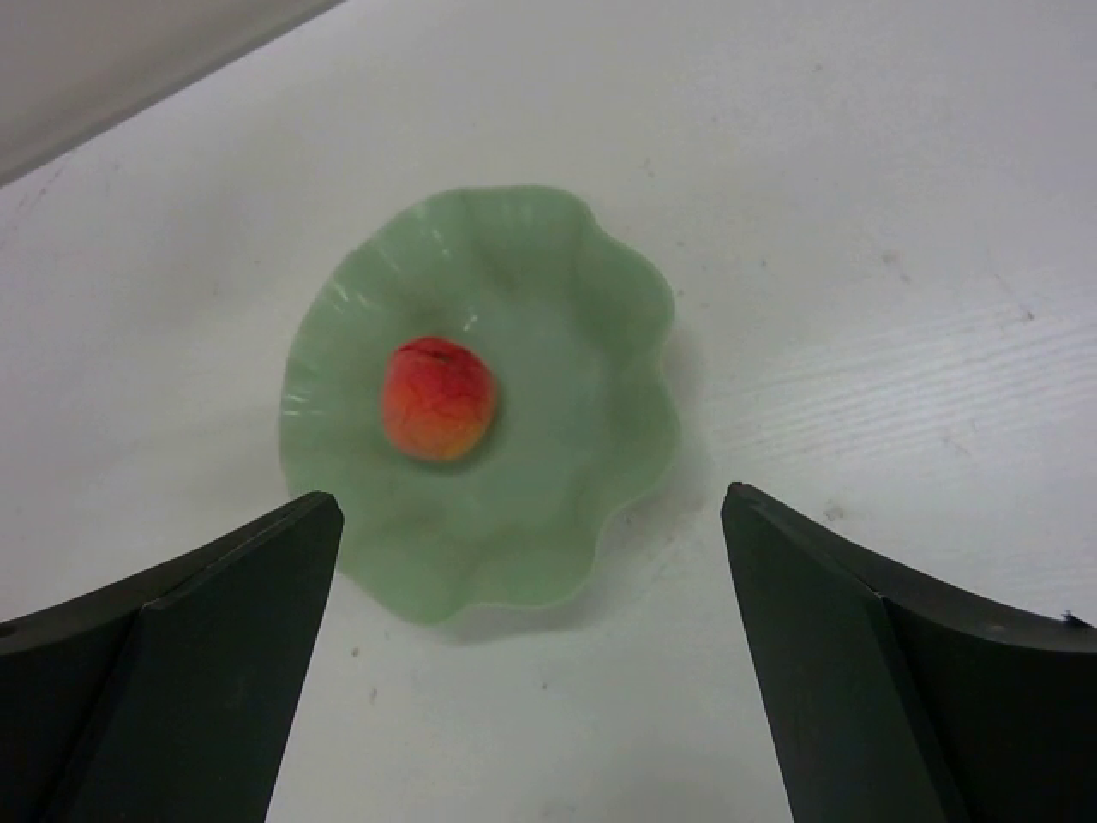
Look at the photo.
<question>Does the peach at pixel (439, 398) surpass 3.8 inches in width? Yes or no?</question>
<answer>no</answer>
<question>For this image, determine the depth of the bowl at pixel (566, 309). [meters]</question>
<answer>0.380 meters</answer>
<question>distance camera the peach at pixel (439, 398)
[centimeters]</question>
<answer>35.0 centimeters</answer>
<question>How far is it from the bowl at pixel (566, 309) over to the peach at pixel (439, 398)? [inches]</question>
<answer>3.5 inches</answer>
